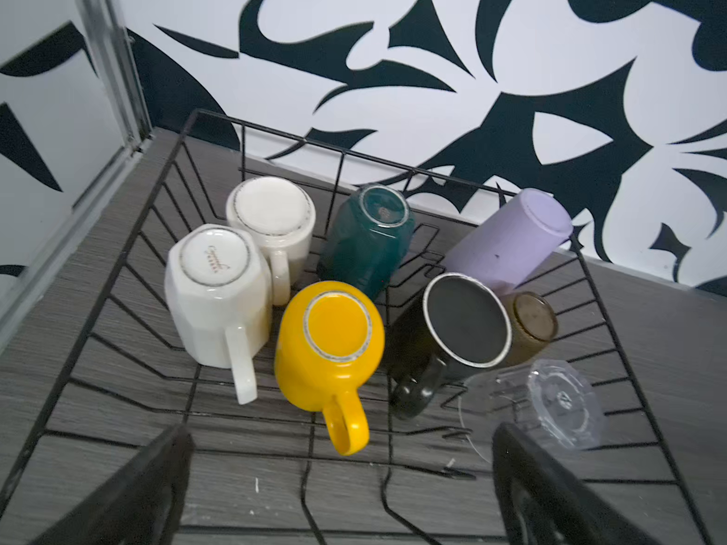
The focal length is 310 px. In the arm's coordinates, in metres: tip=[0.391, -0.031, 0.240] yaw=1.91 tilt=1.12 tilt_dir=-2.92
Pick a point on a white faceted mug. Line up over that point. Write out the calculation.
White faceted mug: pixel (213, 299)
Spot straight below the gripper: (274, 488)
Error right in the image ≈ -0.060 m
Error up in the image ≈ 0.084 m
Image right, in the arm's axes = (cos(yaw), sin(yaw)) = (cos(1.91), sin(1.91)) = (-0.333, 0.943)
Image up, in the arm's axes = (-sin(yaw), cos(yaw)) = (-0.943, -0.333)
Move = error right × image right + error up × image up = -0.060 × (-0.333, 0.943) + 0.084 × (-0.943, -0.333) = (-0.059, -0.085) m
Target = tip + move = (0.391, -0.031) + (-0.059, -0.085) = (0.332, -0.116) m
Length of the move = √((-0.059)² + (-0.085)²) = 0.103 m
Lined up before the move (within 0.02 m)? 0.103 ≥ 0.02, so no
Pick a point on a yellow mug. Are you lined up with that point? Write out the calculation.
Yellow mug: pixel (325, 347)
Spot straight below the gripper: (274, 488)
Error right in the image ≈ 0.016 m
Error up in the image ≈ 0.070 m
Image right, in the arm's axes = (cos(yaw), sin(yaw)) = (cos(1.91), sin(1.91)) = (-0.333, 0.943)
Image up, in the arm's axes = (-sin(yaw), cos(yaw)) = (-0.943, -0.333)
Move = error right × image right + error up × image up = 0.016 × (-0.333, 0.943) + 0.070 × (-0.943, -0.333) = (-0.071, -0.008) m
Target = tip + move = (0.391, -0.031) + (-0.071, -0.008) = (0.320, -0.039) m
Length of the move = √((-0.071)² + (-0.008)²) = 0.071 m
Lined up (within 0.02 m)? 0.071 ≥ 0.02, so no
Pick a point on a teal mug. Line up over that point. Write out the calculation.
Teal mug: pixel (368, 240)
Spot straight below the gripper: (274, 488)
Error right in the image ≈ 0.051 m
Error up in the image ≈ 0.161 m
Image right, in the arm's axes = (cos(yaw), sin(yaw)) = (cos(1.91), sin(1.91)) = (-0.333, 0.943)
Image up, in the arm's axes = (-sin(yaw), cos(yaw)) = (-0.943, -0.333)
Move = error right × image right + error up × image up = 0.051 × (-0.333, 0.943) + 0.161 × (-0.943, -0.333) = (-0.169, -0.006) m
Target = tip + move = (0.391, -0.031) + (-0.169, -0.006) = (0.222, -0.037) m
Length of the move = √((-0.169)² + (-0.006)²) = 0.169 m
Lined up before the move (within 0.02 m)? 0.169 ≥ 0.02, so no
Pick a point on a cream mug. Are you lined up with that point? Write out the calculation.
Cream mug: pixel (272, 216)
Spot straight below the gripper: (274, 488)
Error right in the image ≈ -0.034 m
Error up in the image ≈ 0.181 m
Image right, in the arm's axes = (cos(yaw), sin(yaw)) = (cos(1.91), sin(1.91)) = (-0.333, 0.943)
Image up, in the arm's axes = (-sin(yaw), cos(yaw)) = (-0.943, -0.333)
Move = error right × image right + error up × image up = -0.034 × (-0.333, 0.943) + 0.181 × (-0.943, -0.333) = (-0.159, -0.092) m
Target = tip + move = (0.391, -0.031) + (-0.159, -0.092) = (0.232, -0.123) m
Length of the move = √((-0.159)² + (-0.092)²) = 0.184 m
Lined up (within 0.02 m)? 0.184 ≥ 0.02, so no
